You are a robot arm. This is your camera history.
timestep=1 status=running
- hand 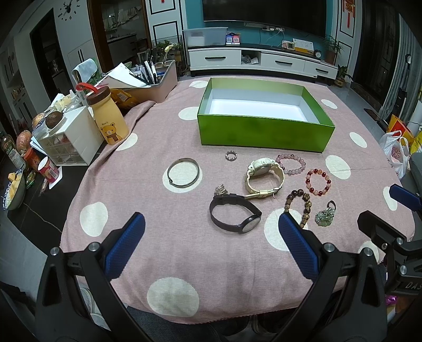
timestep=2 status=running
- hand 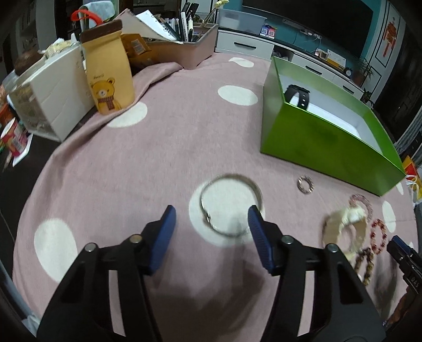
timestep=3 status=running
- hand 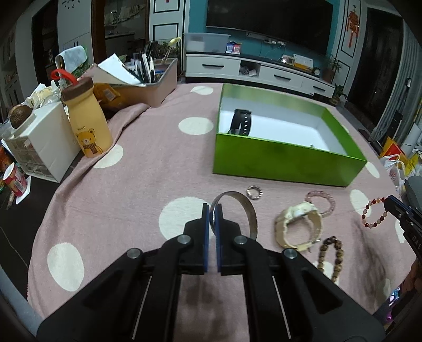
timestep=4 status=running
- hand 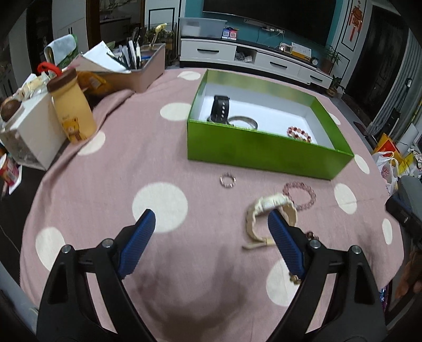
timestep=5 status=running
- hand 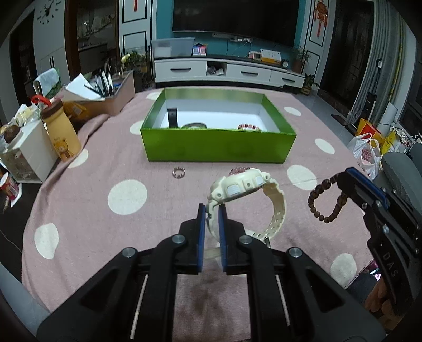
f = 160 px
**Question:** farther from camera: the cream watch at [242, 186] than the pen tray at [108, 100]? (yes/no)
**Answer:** no

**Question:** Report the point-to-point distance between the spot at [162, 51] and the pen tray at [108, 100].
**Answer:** approx. 153.4 centimeters

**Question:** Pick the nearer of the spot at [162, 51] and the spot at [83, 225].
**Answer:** the spot at [83, 225]

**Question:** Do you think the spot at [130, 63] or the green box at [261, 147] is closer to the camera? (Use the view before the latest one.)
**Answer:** the green box at [261, 147]

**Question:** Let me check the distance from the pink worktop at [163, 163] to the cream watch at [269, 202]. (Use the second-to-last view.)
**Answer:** approx. 15.6 centimeters

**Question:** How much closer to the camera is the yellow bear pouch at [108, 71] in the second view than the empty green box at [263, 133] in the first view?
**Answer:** 13.3 centimeters

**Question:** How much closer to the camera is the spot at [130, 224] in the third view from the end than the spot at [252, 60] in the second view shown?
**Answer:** 22.4 centimeters

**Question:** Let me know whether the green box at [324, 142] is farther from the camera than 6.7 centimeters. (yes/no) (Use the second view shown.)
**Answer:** yes

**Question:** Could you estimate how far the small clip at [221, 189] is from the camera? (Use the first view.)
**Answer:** approx. 24.5 centimeters

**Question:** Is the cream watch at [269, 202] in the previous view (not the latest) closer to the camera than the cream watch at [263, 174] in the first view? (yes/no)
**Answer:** yes

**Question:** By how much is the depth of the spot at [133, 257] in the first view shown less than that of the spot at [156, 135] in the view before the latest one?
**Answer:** 7.5 centimeters

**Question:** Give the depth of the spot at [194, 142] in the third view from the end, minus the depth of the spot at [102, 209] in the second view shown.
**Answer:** 16.5 centimeters

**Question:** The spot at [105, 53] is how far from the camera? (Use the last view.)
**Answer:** approx. 238.7 centimeters

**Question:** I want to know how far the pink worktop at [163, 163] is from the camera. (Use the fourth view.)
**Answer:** approx. 23.5 centimeters

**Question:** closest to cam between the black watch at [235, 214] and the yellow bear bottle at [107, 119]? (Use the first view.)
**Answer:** the black watch

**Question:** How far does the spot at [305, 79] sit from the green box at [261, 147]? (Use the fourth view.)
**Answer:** approx. 215.0 centimeters

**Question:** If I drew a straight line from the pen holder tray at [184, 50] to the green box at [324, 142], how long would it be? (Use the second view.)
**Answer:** approx. 31.1 centimeters

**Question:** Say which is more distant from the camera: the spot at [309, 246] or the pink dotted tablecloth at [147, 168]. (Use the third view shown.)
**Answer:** the pink dotted tablecloth at [147, 168]

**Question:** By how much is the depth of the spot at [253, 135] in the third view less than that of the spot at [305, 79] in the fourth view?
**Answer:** 131.4 centimeters

